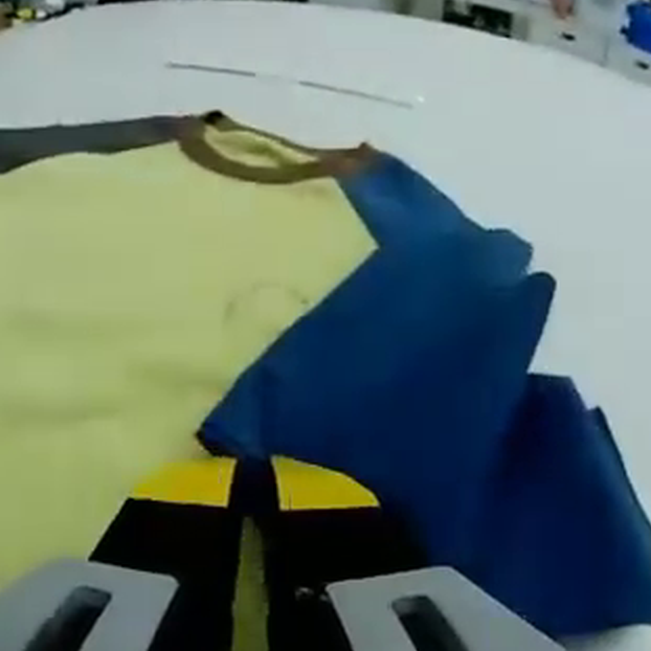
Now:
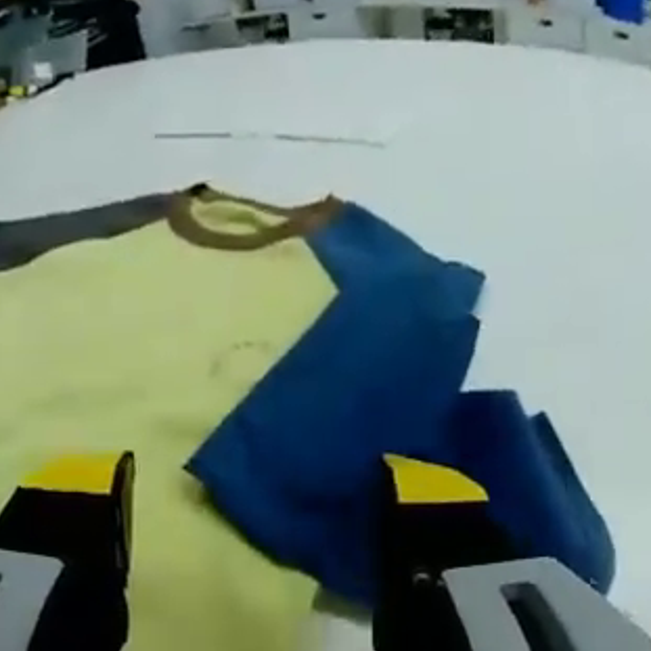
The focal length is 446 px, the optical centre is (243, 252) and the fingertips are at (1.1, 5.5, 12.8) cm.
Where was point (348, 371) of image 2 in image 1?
[392, 333]
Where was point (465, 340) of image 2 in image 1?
[534, 308]
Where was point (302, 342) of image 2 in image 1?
[337, 292]
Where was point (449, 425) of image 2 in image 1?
[509, 411]
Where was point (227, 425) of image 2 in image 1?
[249, 378]
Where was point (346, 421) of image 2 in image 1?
[392, 393]
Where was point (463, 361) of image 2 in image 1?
[533, 334]
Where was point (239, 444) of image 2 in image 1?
[262, 407]
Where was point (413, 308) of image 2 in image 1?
[461, 270]
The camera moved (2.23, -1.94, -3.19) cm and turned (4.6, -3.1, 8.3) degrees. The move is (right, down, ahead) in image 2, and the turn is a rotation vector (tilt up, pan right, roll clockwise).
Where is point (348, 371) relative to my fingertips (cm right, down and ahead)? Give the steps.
In image 1: (392, 333)
Lens distortion: small
With the camera's turn undone = (392, 333) rotated by (-4.6, 3.1, -8.3) degrees = (435, 347)
Parallax in x = 435 - 348 = 87 px
Pixels from centre = 435 - 243 = 192 px
Depth = (focal length * move right - pixels from centre * move ahead) / parallax = (446 * 2.23 - 192 * (-3.19)) / 87 = (994.58 - (-612.48)) / 87 = 1607.06 / 87 = 18.5 cm
Right of the camera: about 4.6 cm
Down from the camera: about 5.2 cm
From the fingertips = (right, down, depth) - fingertips = (4.6, 5.2, 18.5) - (1.1, 5.5, 12.8) = (3.5, -0.3, 5.7) cm
Would the fingertips close on that exact spot? no
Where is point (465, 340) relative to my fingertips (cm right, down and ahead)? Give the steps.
In image 1: (534, 308)
Lens distortion: too large to triangulate
Depth by eye: about 17.8 cm
Right of the camera: about 9.9 cm
Down from the camera: about 3.9 cm
From the fingertips = (right, down, depth) - fingertips = (9.9, 3.9, 17.8) - (1.1, 5.5, 12.8) = (8.8, -1.6, 5.0) cm
Would the fingertips close on that exact spot? no
